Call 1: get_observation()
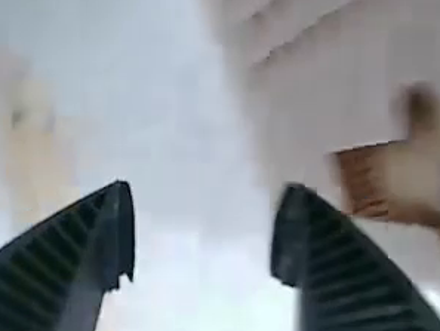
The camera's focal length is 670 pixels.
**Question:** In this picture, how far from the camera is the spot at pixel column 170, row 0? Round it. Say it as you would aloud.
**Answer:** twenty-seven centimetres

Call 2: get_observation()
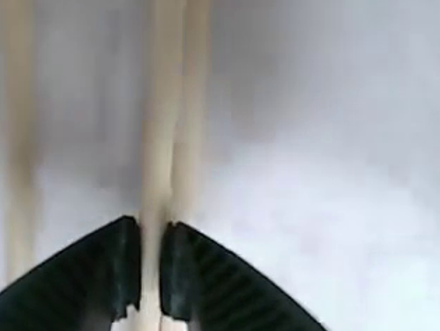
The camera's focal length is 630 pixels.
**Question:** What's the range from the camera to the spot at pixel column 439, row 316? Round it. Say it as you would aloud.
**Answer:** sixteen centimetres

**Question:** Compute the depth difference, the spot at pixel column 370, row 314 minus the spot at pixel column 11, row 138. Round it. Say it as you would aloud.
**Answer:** two centimetres

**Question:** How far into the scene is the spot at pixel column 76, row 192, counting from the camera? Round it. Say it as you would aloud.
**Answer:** fourteen centimetres

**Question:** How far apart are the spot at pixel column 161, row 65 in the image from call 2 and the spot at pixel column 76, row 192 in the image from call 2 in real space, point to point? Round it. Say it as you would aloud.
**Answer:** three centimetres

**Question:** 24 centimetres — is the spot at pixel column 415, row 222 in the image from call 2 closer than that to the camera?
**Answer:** yes

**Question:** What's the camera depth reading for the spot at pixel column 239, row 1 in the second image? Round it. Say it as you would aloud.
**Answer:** fourteen centimetres

